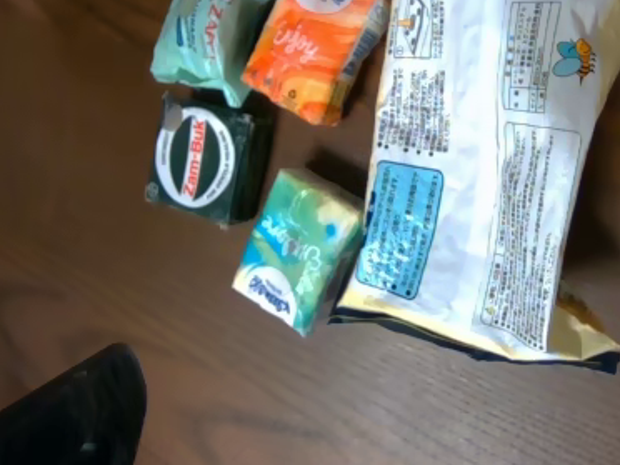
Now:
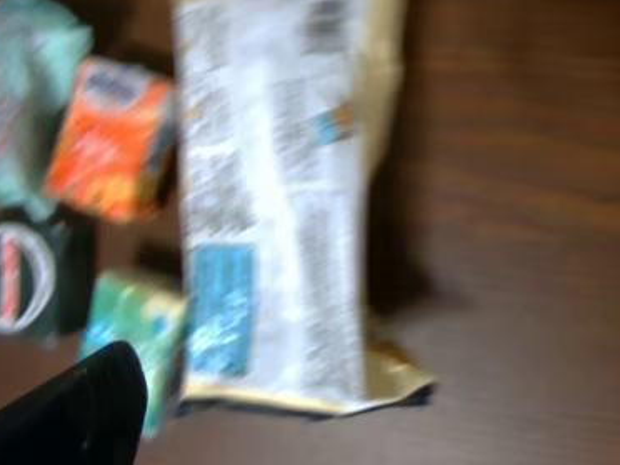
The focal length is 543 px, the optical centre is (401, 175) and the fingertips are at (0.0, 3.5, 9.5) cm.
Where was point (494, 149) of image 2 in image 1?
out of view
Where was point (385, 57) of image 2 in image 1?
out of view
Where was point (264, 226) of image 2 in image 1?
[460, 153]
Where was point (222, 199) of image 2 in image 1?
[419, 117]
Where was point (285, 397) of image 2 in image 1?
[453, 329]
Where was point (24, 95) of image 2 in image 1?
out of view
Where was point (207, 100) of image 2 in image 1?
[422, 13]
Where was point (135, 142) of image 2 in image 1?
[337, 46]
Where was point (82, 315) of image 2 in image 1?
[254, 207]
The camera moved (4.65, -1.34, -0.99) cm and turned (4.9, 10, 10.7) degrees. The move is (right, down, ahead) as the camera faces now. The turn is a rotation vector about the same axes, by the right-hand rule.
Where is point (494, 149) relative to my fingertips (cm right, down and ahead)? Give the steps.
In image 1: out of view, so can't triangulate
Estimated depth ~ 26.7 cm
Right of the camera = (x - centre x) * depth / focal length = (494 - 401) * 26.7 / 543 = 4.6 cm
Down from the camera = (y - centre y) * depth / focal length = (149 - 175) * 26.7 / 543 = -1.3 cm
Offset = (right, down, depth) - fingertips = (4.6, -1.3, 26.7) - (0.0, 3.5, 9.5) = (4.6, -4.8, 17.2) cm
If I closed now, would that point be between the fingertips? no
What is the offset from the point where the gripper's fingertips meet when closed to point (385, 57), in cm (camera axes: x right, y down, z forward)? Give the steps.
In image 1: out of view, so can't triangulate
Estimated depth ~ 22.8 cm
Right of the camera = (x - centre x) * depth / focal length = (385 - 401) * 22.8 / 543 = -0.7 cm
Down from the camera = (y - centre y) * depth / focal length = (57 - 175) * 22.8 / 543 = -5.0 cm
Offset = (right, down, depth) - fingertips = (-0.7, -5.0, 22.8) - (0.0, 3.5, 9.5) = (-0.7, -8.5, 13.3) cm
If I closed now, would that point be between the fingertips? no
